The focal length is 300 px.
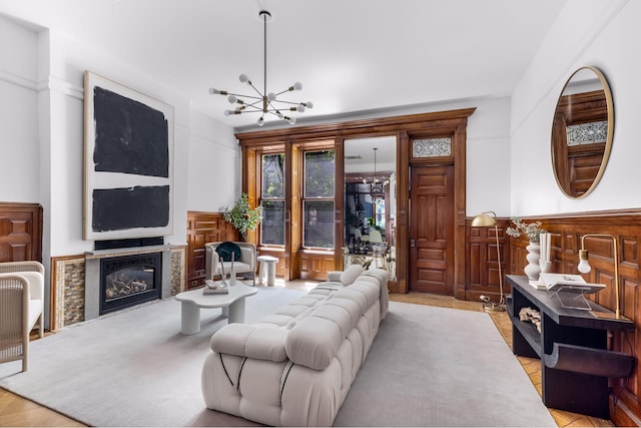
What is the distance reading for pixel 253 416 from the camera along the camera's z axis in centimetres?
180

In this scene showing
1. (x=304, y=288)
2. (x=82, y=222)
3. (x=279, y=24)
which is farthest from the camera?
(x=304, y=288)

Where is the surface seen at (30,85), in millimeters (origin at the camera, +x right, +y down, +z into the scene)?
(-3222, -1424, 3279)

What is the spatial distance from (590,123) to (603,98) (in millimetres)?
218

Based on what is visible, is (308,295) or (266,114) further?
(266,114)

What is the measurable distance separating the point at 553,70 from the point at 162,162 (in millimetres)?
5047

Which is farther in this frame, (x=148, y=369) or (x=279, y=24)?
(x=279, y=24)

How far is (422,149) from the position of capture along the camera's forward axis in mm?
5230

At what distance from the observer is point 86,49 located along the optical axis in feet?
11.8

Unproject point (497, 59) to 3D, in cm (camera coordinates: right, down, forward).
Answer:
(217, -189, 362)

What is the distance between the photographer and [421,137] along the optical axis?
5246 millimetres

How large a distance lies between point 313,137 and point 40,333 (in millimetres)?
4782

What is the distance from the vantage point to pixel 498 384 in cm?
229

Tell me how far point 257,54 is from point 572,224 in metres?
3.70

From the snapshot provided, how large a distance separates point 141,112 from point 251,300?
3.17 metres

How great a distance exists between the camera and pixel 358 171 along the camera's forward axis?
5648mm

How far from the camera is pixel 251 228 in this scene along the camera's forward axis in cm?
619

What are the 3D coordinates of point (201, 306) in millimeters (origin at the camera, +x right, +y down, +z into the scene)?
(-1196, 929, 2975)

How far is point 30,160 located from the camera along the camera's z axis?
10.8 ft

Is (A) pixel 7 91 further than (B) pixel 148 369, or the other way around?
(A) pixel 7 91

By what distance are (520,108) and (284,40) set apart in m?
3.30

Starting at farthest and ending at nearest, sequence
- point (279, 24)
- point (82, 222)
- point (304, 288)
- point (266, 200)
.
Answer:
point (266, 200) > point (304, 288) > point (82, 222) > point (279, 24)

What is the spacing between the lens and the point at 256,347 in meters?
1.79
